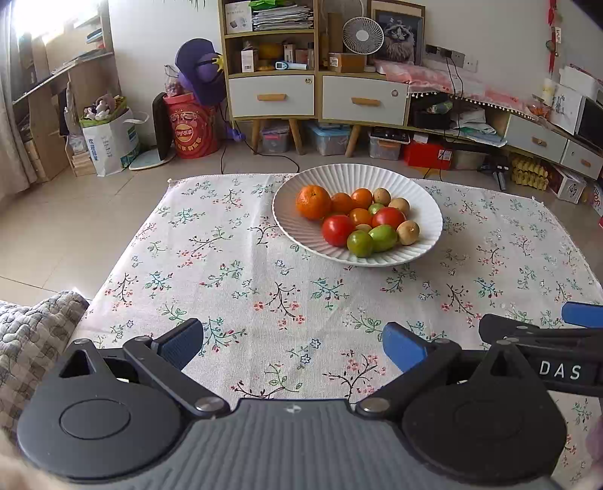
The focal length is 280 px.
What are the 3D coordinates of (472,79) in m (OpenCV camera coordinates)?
(0.855, -0.851, 0.926)

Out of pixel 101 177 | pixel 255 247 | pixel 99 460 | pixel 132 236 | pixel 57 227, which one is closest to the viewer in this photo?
pixel 99 460

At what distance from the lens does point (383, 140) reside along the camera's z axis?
1.121 meters

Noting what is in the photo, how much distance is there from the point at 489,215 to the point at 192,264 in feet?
1.502

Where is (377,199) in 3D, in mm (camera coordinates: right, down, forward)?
(109, -76, 348)

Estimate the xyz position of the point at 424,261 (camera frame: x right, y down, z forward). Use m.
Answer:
(0.157, 0.004, 0.311)

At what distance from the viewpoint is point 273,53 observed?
99.0cm

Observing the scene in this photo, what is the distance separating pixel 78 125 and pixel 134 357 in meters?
1.663

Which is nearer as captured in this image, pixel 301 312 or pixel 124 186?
pixel 301 312

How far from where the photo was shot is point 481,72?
38.11 inches

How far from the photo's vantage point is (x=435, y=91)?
0.902m

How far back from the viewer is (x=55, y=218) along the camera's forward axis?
104.9cm

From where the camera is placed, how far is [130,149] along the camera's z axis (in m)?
1.272

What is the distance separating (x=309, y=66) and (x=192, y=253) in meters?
1.028

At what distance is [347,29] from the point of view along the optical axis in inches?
34.38

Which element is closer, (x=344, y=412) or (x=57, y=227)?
(x=344, y=412)

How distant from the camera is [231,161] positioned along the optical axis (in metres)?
1.212

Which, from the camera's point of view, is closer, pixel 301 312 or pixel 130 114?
pixel 301 312

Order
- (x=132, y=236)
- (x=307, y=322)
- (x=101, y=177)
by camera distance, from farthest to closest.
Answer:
1. (x=101, y=177)
2. (x=132, y=236)
3. (x=307, y=322)

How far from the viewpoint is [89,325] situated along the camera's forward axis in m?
0.256

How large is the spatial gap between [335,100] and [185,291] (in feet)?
3.367

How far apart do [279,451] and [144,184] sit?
4.459 ft

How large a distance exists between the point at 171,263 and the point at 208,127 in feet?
3.684
